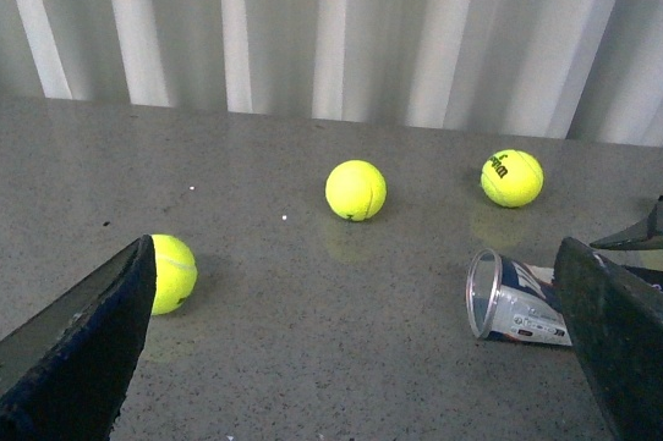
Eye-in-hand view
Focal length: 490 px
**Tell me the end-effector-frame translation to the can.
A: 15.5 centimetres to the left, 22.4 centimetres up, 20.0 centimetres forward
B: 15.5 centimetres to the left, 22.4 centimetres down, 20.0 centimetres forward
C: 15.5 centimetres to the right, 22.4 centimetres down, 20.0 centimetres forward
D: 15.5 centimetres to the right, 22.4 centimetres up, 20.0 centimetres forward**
C

